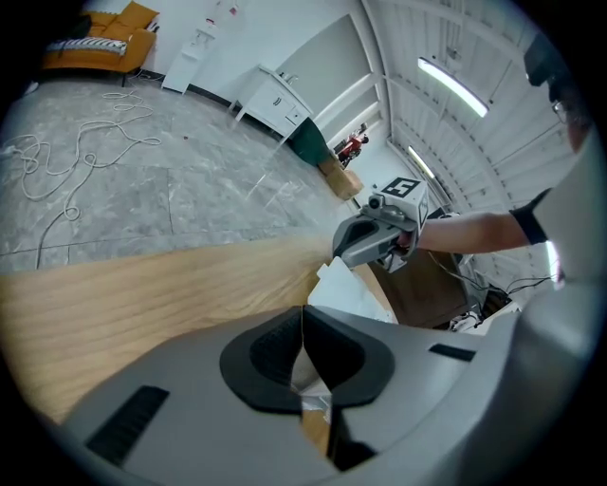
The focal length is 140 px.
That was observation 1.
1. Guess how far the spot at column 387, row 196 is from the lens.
21.3 cm.
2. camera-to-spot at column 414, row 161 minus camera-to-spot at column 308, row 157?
107.7 cm.
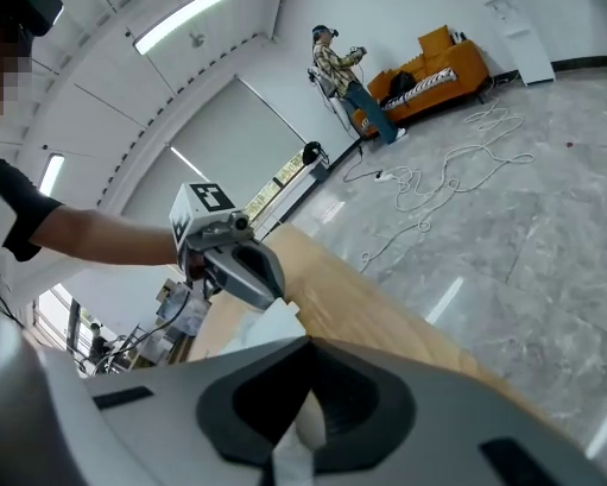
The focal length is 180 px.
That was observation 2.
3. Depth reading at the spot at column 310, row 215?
233.7 cm.
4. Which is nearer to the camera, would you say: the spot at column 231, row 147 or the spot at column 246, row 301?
The spot at column 246, row 301.
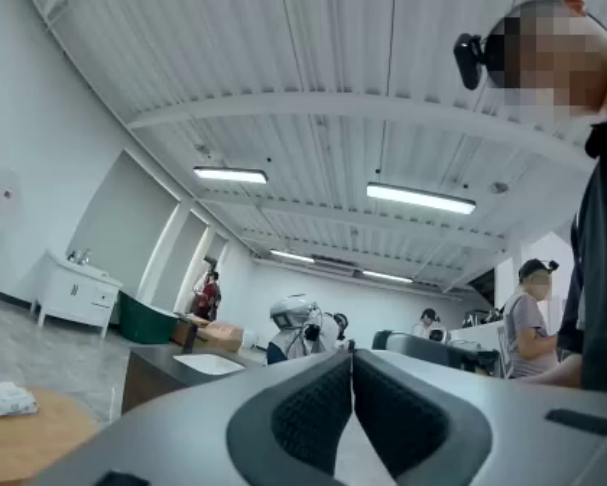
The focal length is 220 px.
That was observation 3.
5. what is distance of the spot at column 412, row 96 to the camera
141.9 cm.
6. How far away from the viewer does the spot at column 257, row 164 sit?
301.2 cm.
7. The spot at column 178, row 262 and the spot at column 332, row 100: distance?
440.8 cm.
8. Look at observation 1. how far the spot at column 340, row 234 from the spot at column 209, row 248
17.7 cm.
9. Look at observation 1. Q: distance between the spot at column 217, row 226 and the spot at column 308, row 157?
281.1 cm.
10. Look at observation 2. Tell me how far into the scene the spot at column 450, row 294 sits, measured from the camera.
45.9 cm.
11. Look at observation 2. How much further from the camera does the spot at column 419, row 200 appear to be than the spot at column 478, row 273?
45.9 cm.
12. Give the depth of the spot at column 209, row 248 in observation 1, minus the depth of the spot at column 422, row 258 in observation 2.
-51.9 cm.
